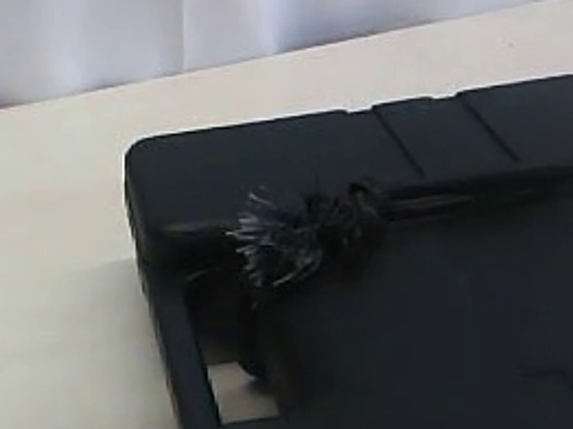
<question>Give me the depth of the frayed tuft at (274,239).</question>
<answer>around 37.9 cm</answer>
<question>Measure how far the spot at pixel (331,27) and the frayed tuft at (274,239) are from each other.</question>
<answer>around 37.5 cm</answer>
<question>How far does the spot at pixel (106,64) lie from the point of view of this shot?</question>
<answer>around 67.8 cm</answer>
<question>The spot at pixel (340,379) from the spot at pixel (326,55), distance?</question>
<answer>around 40.2 cm</answer>
